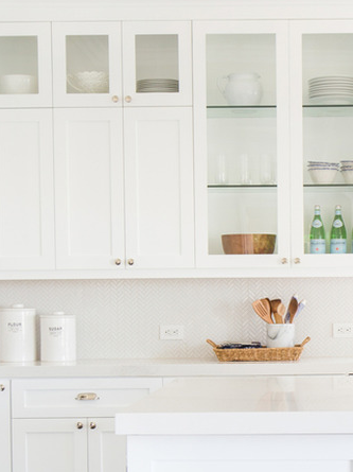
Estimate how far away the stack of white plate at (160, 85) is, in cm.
443.0
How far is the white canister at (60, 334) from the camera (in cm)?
450.4
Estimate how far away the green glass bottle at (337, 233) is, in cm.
448.0
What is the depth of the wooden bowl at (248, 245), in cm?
444.1
